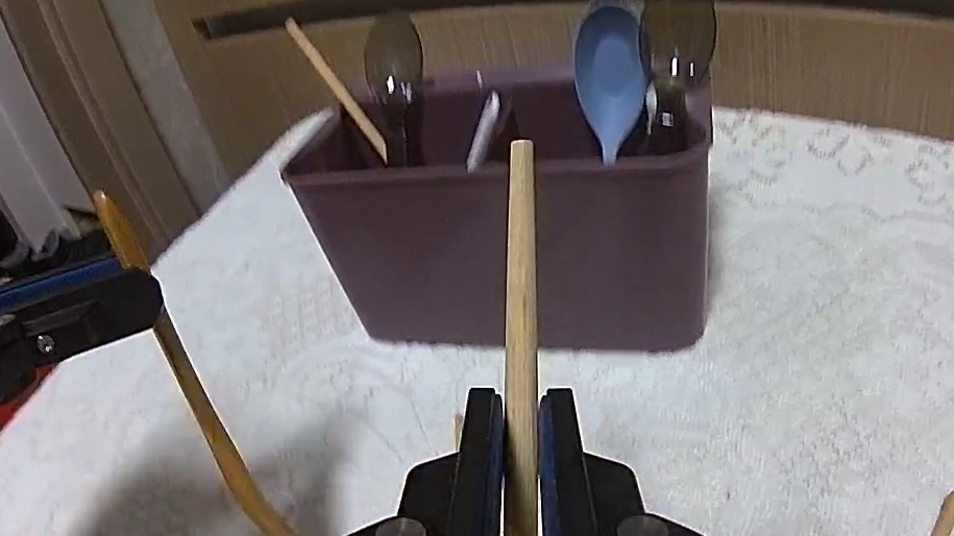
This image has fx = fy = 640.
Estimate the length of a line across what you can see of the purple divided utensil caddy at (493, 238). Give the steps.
Actual span ≈ 13.2 cm
Opposite edges: (490, 346), (499, 75)
Span in the image = √((499 − 490)² + (346 − 75)²) = 271 px
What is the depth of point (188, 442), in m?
0.304
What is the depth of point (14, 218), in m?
1.561
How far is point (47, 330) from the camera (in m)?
0.134
